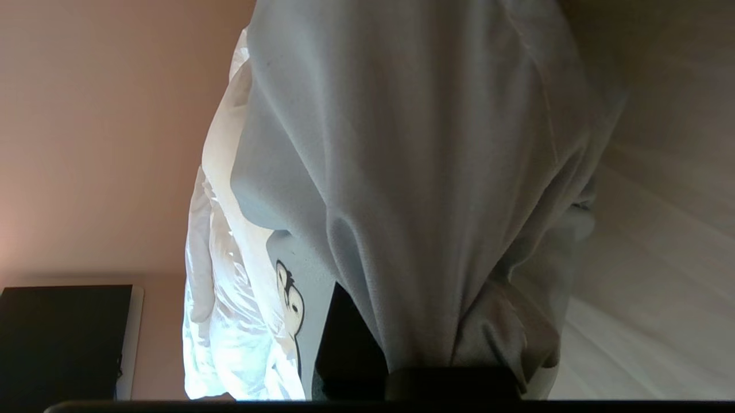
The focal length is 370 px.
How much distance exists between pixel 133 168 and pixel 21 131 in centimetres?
54.9

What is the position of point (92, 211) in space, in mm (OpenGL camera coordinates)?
(-1824, -25, -2449)

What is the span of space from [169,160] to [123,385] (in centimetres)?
146.6

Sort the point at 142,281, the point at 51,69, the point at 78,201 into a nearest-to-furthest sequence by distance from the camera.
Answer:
the point at 51,69 → the point at 78,201 → the point at 142,281

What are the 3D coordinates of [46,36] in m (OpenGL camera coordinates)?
(-1.570, 0.836, -1.812)

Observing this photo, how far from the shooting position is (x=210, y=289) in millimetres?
1615

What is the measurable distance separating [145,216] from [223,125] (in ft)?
6.458

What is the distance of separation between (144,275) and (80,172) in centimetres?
99.8

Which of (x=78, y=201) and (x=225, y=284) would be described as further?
(x=78, y=201)

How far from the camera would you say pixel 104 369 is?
2.329 meters

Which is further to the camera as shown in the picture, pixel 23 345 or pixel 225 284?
pixel 23 345

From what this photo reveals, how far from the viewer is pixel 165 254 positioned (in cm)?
288.0

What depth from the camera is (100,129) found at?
2152 mm

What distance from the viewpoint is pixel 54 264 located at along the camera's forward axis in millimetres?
2591

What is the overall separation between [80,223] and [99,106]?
88.5cm

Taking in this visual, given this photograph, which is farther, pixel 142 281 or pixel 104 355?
pixel 142 281

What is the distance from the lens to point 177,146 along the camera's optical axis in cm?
237.0

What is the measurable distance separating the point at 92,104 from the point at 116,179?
0.512m

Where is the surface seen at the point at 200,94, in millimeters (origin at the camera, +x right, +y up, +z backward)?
(-1002, 678, -2223)

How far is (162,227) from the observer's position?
8.902 feet

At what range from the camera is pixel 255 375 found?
1218 mm

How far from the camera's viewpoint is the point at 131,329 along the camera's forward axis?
2637 millimetres

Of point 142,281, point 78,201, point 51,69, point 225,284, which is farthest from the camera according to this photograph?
point 142,281
